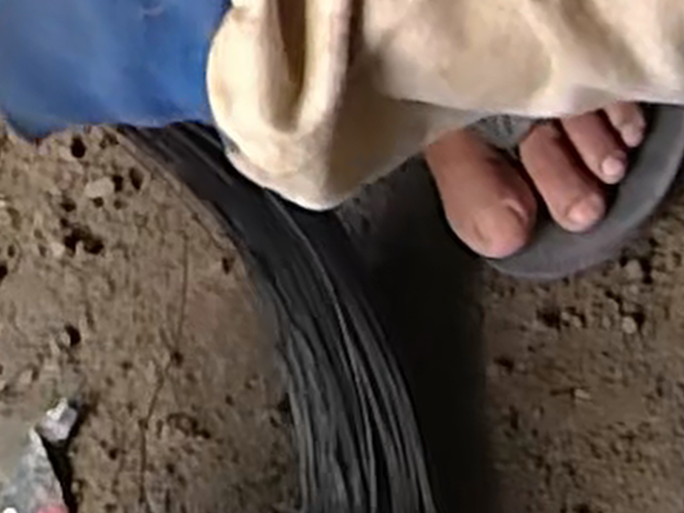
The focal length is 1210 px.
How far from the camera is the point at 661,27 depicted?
250 mm

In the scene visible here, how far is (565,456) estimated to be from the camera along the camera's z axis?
0.455 meters

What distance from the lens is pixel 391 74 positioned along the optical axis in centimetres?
26.7

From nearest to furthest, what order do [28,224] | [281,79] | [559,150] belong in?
1. [281,79]
2. [559,150]
3. [28,224]

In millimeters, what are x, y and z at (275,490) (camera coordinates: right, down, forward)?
(-25, 89, 461)

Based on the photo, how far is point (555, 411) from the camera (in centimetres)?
46.0

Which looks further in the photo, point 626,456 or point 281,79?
point 626,456

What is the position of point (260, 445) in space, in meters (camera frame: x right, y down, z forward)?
(-0.032, 0.073, 0.466)

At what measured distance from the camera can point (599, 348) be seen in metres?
0.465

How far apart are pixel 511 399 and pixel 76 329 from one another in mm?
175

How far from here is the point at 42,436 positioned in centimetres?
47.0

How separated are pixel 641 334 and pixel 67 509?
9.08 inches

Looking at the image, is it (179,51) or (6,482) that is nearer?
(179,51)

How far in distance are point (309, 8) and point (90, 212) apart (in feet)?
0.877

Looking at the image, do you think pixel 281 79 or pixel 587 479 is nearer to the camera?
pixel 281 79

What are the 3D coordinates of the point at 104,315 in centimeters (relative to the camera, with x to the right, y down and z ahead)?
(-9.5, 2.4, 48.7)

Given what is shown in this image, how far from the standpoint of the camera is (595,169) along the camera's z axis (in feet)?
1.485

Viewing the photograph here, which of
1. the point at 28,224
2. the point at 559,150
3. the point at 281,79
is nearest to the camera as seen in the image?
the point at 281,79

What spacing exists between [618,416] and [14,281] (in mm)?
246

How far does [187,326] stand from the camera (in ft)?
1.589

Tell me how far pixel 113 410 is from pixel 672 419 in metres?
0.216

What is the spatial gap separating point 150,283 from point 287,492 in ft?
0.332

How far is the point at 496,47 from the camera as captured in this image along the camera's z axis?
262 mm
